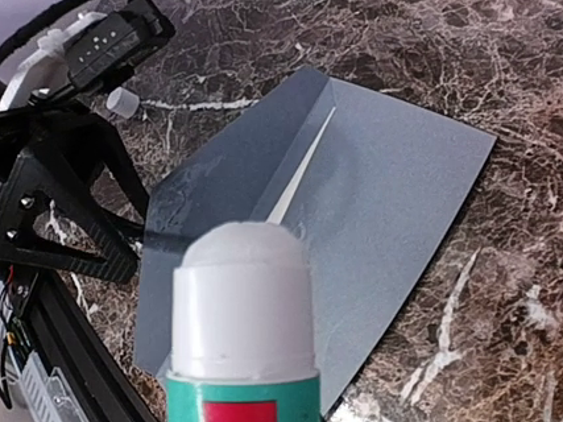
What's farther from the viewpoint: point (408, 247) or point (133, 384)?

It's point (133, 384).

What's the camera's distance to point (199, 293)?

About 0.06 metres.

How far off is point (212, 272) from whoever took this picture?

Its depth is about 0.06 metres.

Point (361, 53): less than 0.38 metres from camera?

yes

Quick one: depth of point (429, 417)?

I'd say 0.17 metres.

